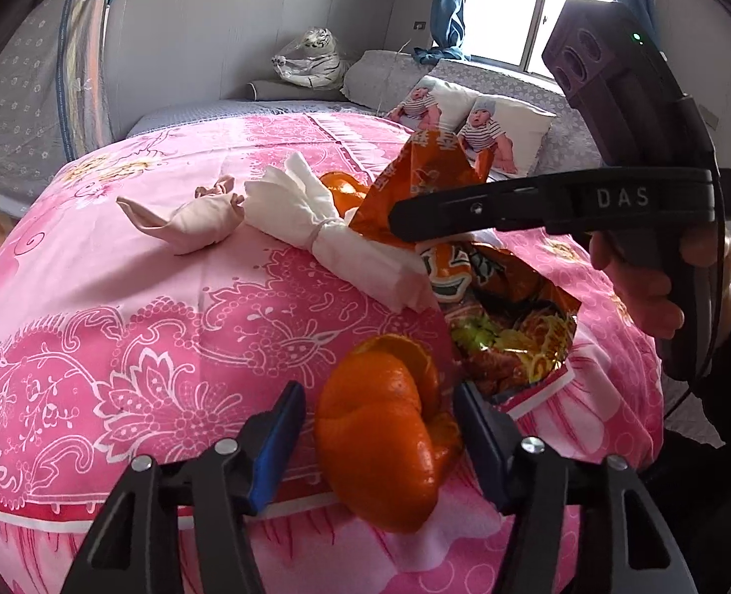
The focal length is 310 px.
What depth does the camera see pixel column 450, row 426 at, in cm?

9.9cm.

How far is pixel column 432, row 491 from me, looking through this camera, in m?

Somewhere near 0.068m.

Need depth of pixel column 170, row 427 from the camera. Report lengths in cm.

Looks like 9.8cm.

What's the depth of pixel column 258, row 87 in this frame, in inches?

Roughly 64.7in from the viewpoint.

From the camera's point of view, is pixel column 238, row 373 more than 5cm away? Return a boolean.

true

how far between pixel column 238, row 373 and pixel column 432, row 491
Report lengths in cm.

It's about 9.5cm.

